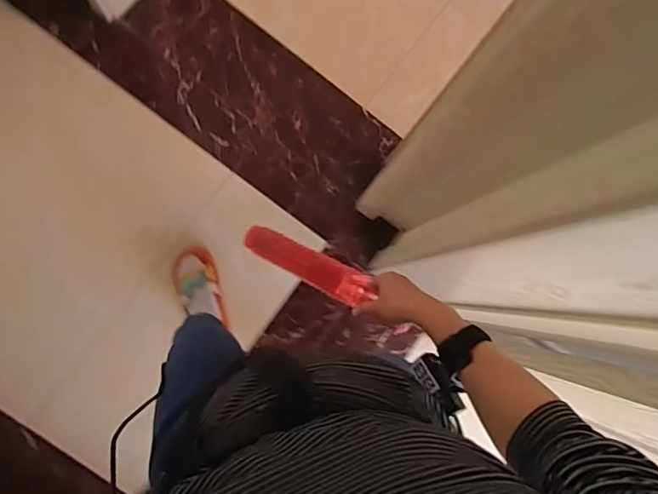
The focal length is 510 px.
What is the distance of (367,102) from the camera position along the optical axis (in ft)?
4.964

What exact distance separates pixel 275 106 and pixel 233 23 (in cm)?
26.6

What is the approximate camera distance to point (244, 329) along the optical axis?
144.0cm

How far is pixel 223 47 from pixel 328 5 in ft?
1.117

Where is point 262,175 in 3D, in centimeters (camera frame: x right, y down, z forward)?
(-18.6, -20.2, 146.7)

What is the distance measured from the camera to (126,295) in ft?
4.788

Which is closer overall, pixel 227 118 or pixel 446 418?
pixel 446 418

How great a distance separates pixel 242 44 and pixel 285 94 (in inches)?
7.50

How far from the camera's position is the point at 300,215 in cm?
145.8

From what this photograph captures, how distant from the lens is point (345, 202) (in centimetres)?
148.4

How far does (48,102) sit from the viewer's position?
4.788ft

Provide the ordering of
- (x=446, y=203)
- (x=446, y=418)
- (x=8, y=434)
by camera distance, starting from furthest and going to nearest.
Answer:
(x=8, y=434)
(x=446, y=203)
(x=446, y=418)

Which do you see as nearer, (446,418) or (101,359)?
(446,418)

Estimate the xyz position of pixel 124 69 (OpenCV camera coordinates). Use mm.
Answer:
(-570, -498, 1478)

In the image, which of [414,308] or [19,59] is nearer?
[414,308]

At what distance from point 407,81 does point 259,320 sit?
2.720ft

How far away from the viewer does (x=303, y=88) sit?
1.503m

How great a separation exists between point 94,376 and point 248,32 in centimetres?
105.4

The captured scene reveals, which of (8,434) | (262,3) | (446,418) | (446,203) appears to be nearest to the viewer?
(446,418)

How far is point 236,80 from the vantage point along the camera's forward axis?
4.901 ft

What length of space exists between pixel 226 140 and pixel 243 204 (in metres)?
0.196

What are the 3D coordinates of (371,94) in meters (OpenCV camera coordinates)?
(0.129, -0.454, 1.517)

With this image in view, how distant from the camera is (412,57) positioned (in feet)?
5.045
